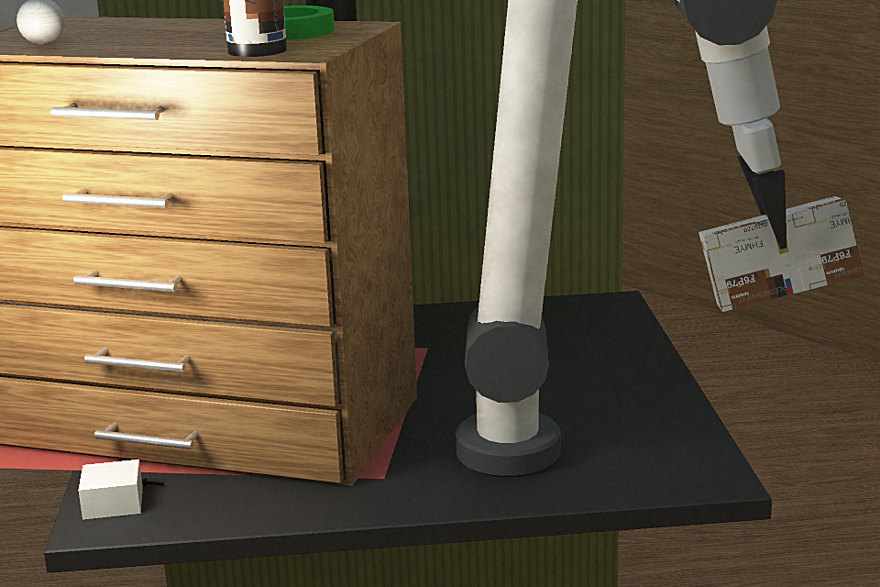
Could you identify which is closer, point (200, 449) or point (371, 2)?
point (200, 449)

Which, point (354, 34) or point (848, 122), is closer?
point (354, 34)

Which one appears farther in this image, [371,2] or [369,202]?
[371,2]

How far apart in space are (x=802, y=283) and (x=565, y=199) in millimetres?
843

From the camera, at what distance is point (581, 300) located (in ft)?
7.51

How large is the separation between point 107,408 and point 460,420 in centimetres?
46.6

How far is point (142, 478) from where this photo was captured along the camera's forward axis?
1754mm

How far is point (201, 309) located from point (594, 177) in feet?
3.20

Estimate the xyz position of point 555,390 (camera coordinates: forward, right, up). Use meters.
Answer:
(1.962, 0.163, -0.137)

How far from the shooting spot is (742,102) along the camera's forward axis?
5.177 feet

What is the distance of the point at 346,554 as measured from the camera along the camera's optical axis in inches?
104.79

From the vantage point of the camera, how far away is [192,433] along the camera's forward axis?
5.691 ft

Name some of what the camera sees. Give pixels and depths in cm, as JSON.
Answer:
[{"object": "box", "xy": [775, 270], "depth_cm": 165.0}]

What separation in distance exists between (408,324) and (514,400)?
0.25 metres

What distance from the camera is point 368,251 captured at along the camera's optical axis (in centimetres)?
171.0

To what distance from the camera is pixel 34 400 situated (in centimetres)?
179.8

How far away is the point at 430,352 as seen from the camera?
6.904 feet

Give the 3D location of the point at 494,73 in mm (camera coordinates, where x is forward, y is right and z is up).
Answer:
(2362, 93, 374)
